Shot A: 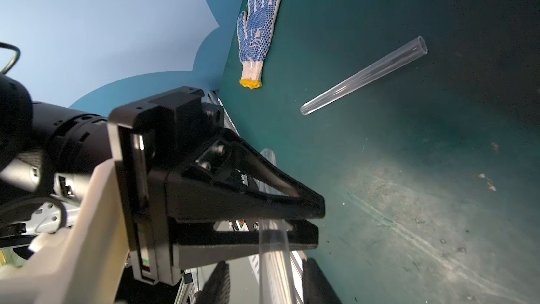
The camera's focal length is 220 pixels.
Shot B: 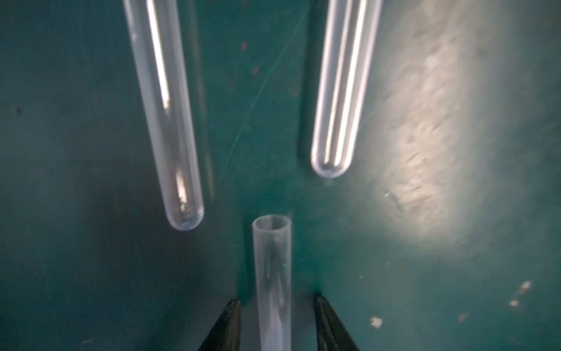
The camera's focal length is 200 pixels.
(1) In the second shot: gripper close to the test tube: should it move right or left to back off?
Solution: Right
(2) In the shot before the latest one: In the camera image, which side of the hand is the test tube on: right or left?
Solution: Right
